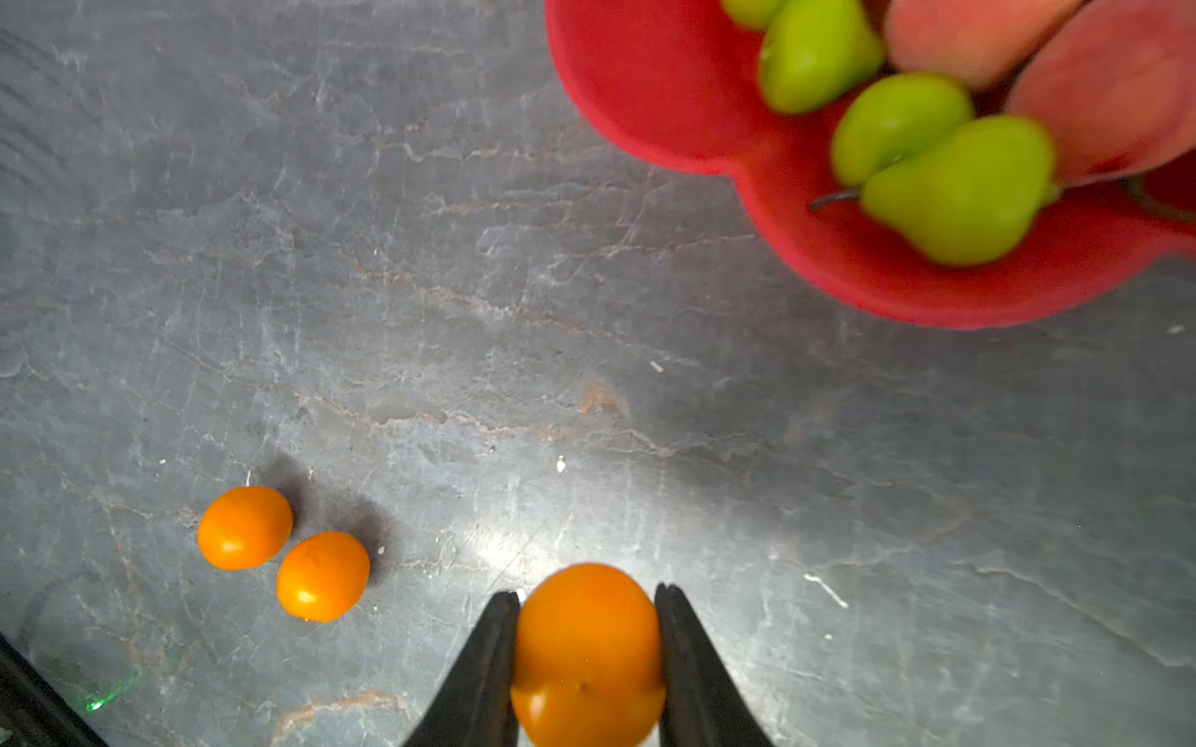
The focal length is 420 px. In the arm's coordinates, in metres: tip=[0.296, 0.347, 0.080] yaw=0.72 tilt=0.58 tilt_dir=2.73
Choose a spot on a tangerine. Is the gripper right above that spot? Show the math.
Tangerine: pixel (587, 652)
Going straight down, the gripper lands at: (588, 611)
Offset right in the image ≈ 0.005 m
Offset up in the image ≈ 0.002 m
Image right, in the arm's axes = (cos(yaw), sin(yaw)) = (cos(0.72), sin(0.72)) = (0.752, 0.659)
Image up, in the arm's axes = (-sin(yaw), cos(yaw)) = (-0.659, 0.752)
Move = offset right × image right + offset up × image up = 0.005 × (0.752, 0.659) + 0.002 × (-0.659, 0.752) = (0.002, 0.005) m
Target = tip + move = (0.296, 0.347) + (0.002, 0.005) = (0.298, 0.352) m
Distance to move = √(0.002² + 0.005²) = 0.005 m
Lined up (within 0.02 m)? 0.005 < 0.02, so yes
